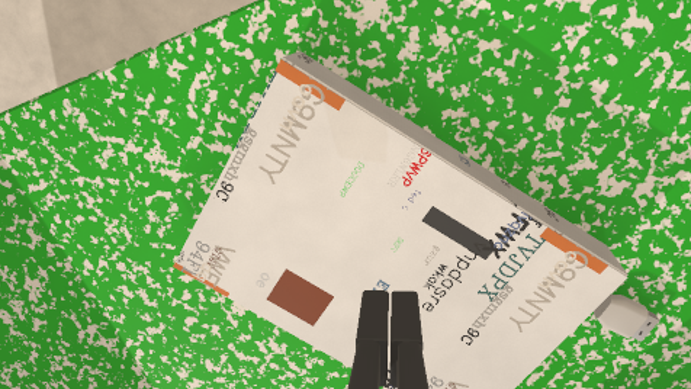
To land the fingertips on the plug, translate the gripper 5.1 inches right, 1.6 inches down and 2.4 inches forward.
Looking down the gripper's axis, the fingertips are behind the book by 1.8 inches.
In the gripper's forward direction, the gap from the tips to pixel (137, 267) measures 3.7 inches.
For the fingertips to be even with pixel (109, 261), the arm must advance 3.7 inches.
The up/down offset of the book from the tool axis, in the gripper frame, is 0.7 inches up.
